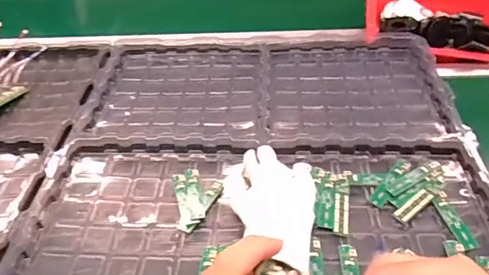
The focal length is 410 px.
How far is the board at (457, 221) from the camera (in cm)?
47.9
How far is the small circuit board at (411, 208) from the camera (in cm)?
49.6
